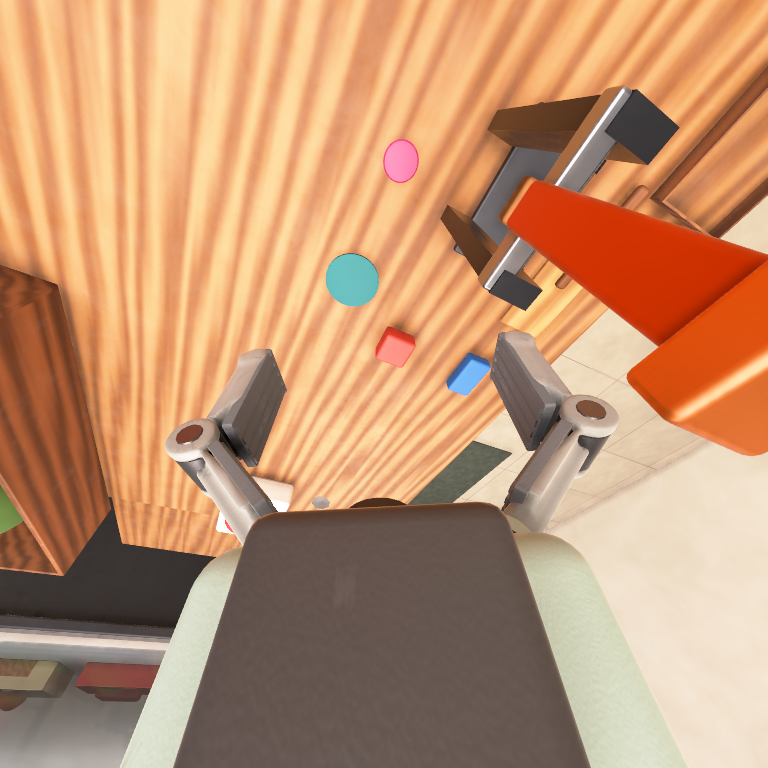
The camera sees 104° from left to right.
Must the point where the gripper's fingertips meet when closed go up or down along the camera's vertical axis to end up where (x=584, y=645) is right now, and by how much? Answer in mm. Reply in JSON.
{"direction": "down", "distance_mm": 46}

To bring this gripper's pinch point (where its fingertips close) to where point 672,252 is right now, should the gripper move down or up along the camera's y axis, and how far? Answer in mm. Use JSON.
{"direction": "up", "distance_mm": 37}

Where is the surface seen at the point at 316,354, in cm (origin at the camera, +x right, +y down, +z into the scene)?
(-13.7, -6.0, 60.9)

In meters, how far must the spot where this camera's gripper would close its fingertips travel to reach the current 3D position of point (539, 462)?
0.077

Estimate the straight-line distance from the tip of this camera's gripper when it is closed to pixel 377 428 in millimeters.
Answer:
634

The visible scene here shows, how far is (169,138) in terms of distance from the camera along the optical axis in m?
0.387

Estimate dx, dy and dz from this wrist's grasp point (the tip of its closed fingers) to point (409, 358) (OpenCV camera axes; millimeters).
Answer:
(52, -42, 482)

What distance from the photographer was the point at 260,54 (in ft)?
1.117

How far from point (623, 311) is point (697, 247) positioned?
2.7 cm

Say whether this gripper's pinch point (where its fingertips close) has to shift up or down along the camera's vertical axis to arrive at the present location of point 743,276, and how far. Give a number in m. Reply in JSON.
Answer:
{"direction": "up", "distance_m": 0.021}

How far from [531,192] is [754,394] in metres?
0.187

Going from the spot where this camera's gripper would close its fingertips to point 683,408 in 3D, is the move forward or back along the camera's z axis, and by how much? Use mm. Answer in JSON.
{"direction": "back", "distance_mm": 54}

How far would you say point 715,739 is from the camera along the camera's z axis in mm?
1713

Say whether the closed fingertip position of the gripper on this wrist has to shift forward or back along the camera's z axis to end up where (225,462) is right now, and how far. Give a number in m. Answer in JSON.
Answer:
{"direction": "back", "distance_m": 0.051}

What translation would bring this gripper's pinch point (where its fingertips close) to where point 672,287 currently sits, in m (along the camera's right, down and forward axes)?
(0.098, -0.023, -0.033)

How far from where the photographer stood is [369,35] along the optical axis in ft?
1.089

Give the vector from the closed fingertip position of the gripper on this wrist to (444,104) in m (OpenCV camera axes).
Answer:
(0.074, -0.334, 0.233)

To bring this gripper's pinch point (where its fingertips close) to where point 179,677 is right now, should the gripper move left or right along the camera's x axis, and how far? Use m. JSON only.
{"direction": "left", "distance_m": 0.029}

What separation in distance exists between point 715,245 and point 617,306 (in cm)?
3.0

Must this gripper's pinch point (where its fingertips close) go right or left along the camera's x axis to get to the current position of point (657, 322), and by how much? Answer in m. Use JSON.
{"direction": "right", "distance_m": 0.094}
